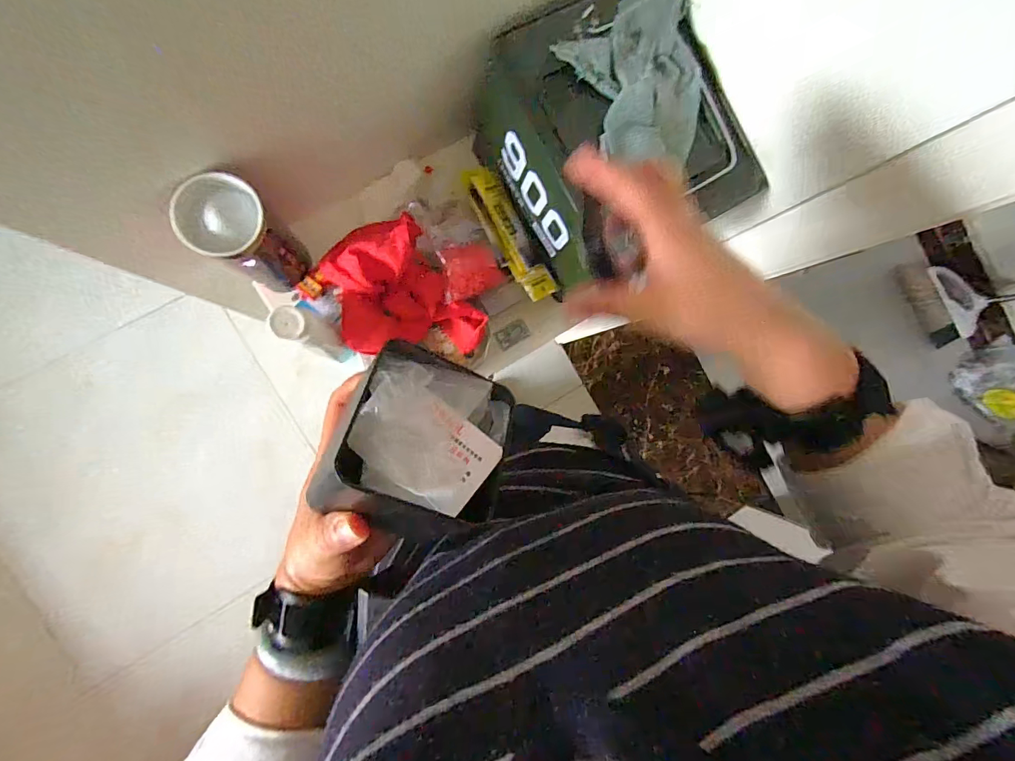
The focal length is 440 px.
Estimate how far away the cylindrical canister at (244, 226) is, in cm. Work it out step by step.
Edges: (172, 193), (312, 264)
Physical size ≈ 15.4 cm
Size in the image = √((312 − 172)² + (264 − 193)²) = 157 px
Depth = focal length × physical size / size in the image = 440 × 15.4 / 157 = 43.2 cm
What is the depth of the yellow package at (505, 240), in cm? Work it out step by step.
Edges: (471, 170), (543, 299)
Physical size ≈ 16.8 cm
Size in the image = √((543 − 471)² + (299 − 170)²) = 148 px
Depth = focal length × physical size / size in the image = 440 × 16.8 / 148 = 49.9 cm
